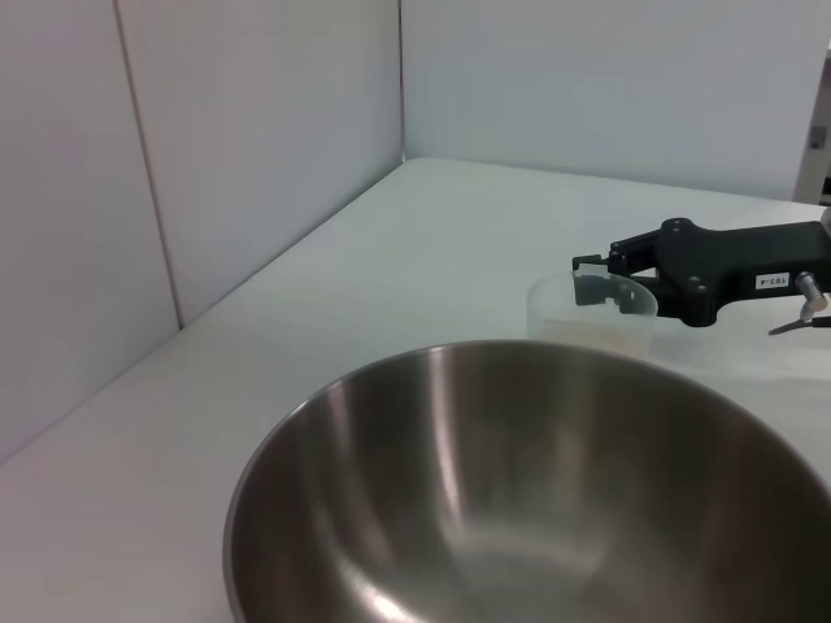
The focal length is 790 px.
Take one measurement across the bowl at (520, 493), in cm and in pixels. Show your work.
Actual size ≈ 20.1 cm
Opposite edges: (240, 481), (821, 481)
Apparent size = 821 − 240 = 581 px
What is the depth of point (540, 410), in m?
0.374
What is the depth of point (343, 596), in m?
0.331
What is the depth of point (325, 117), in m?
0.695
